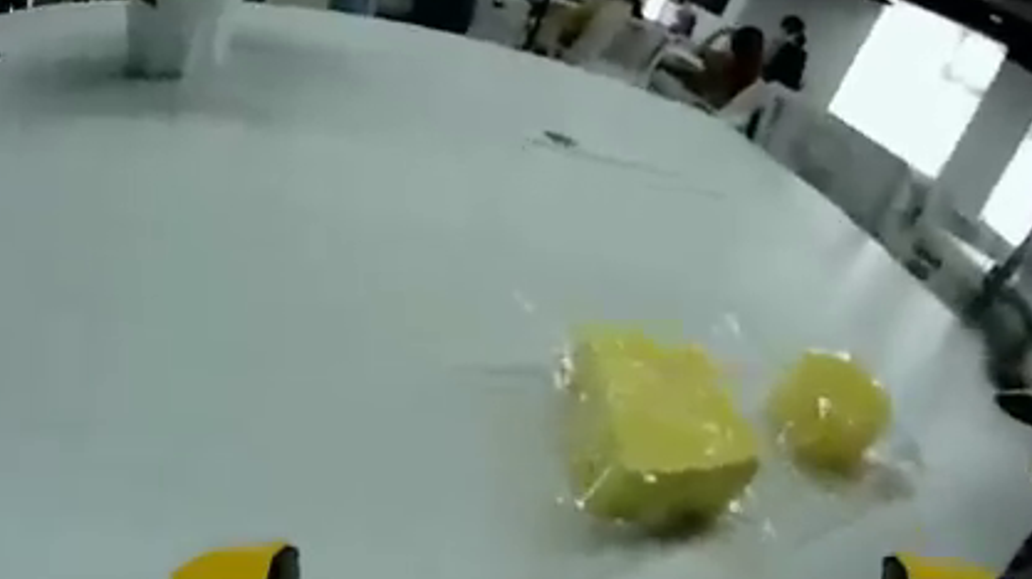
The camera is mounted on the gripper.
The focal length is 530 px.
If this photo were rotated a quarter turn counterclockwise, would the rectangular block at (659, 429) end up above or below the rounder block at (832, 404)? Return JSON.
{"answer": "below"}
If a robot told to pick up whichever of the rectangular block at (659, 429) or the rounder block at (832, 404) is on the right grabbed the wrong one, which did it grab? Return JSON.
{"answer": "the rectangular block"}
